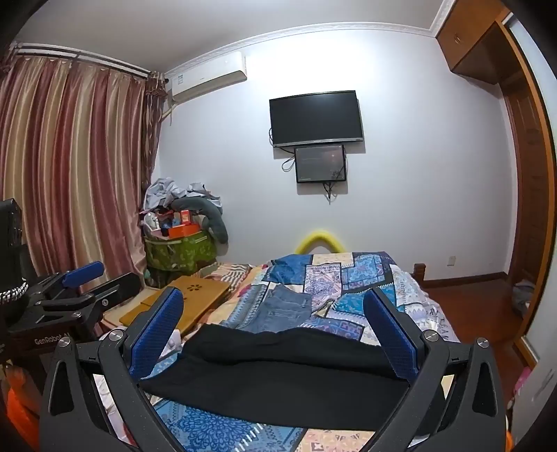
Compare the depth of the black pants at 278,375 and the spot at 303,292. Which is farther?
the spot at 303,292
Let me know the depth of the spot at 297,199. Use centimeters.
roughly 177.2 cm
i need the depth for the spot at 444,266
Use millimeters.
roughly 1491 mm
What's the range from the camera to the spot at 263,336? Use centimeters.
roughly 53.5 cm
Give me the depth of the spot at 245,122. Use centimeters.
roughly 175.1 cm
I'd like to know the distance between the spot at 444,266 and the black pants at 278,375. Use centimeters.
roughly 193.2 cm
